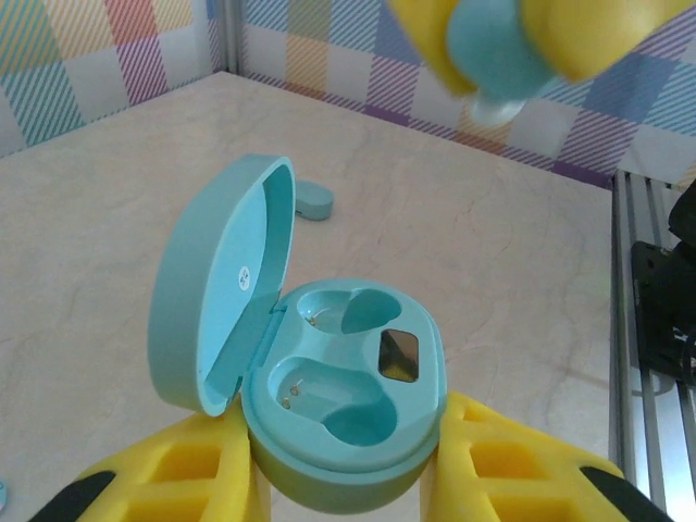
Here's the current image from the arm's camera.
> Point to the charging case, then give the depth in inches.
343,401, 3.2 inches
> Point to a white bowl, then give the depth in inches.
No white bowl visible
